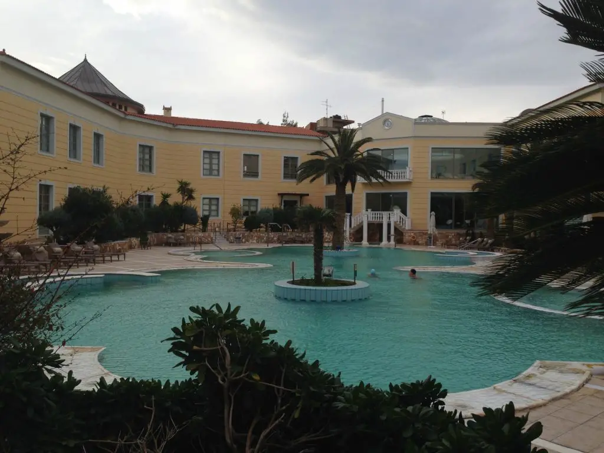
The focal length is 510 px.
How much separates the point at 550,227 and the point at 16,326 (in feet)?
12.7

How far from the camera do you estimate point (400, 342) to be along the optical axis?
8430mm

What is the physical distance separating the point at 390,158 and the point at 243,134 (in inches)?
427

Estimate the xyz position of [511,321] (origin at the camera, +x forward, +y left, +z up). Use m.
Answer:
(10.20, -4.23, -1.92)

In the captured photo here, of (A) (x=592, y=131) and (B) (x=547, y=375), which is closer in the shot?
(A) (x=592, y=131)

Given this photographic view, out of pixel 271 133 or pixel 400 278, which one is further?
pixel 271 133

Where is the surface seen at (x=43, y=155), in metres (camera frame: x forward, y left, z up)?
(22.47, 11.48, 3.16)

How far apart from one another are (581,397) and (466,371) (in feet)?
5.51

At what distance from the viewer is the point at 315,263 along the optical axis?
508 inches

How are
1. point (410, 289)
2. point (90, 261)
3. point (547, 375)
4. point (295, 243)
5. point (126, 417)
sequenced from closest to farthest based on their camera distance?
point (126, 417), point (547, 375), point (410, 289), point (90, 261), point (295, 243)

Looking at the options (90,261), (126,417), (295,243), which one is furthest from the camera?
(295,243)

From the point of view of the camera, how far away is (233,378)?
2.80 m

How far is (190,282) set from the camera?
14.9 meters

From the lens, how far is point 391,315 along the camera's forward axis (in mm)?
10656

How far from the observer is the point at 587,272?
3799 millimetres

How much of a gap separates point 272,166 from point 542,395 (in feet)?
110

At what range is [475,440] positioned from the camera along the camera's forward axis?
2.25 meters

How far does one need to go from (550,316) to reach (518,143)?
8.11 m

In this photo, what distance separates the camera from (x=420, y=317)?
34.5ft

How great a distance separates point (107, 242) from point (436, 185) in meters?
21.5

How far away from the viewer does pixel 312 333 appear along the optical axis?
8.96 meters

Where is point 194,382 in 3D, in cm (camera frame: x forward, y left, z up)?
(332, 71, -102)

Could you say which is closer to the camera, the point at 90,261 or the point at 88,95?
the point at 90,261
